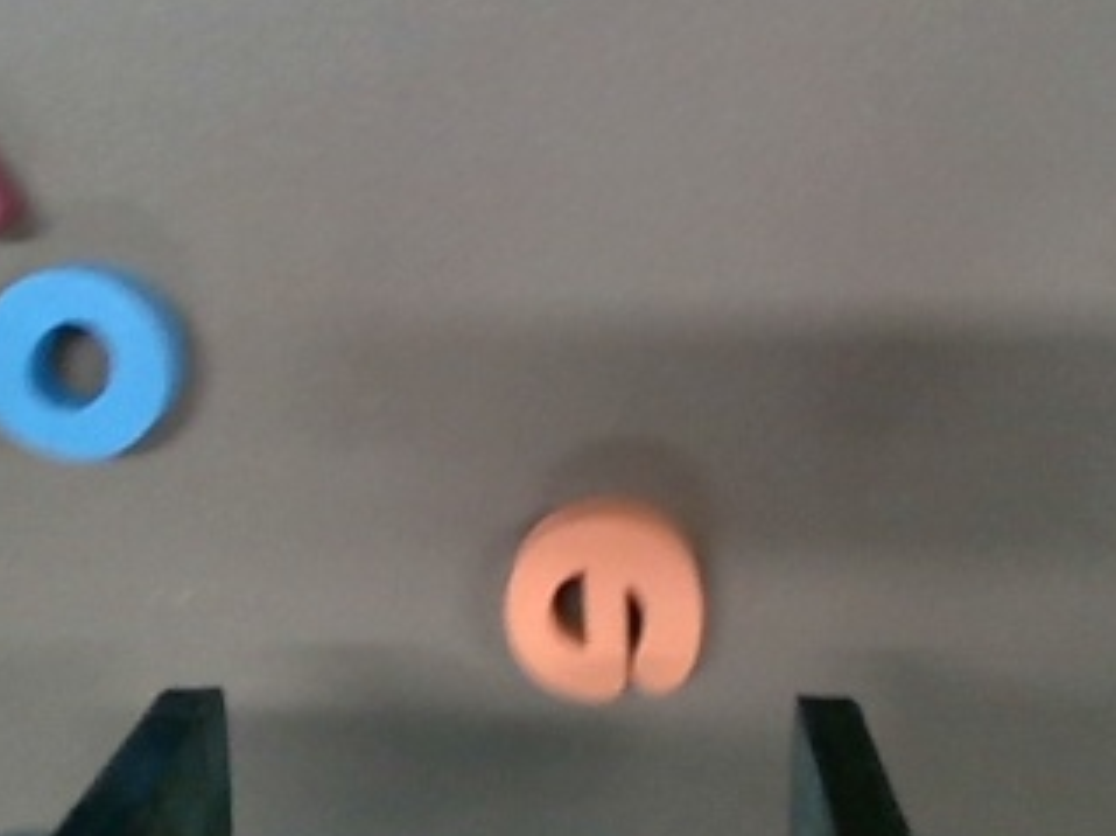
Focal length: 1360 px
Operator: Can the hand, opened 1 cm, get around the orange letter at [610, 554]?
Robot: no
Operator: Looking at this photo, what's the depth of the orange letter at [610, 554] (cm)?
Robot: 17.8 cm
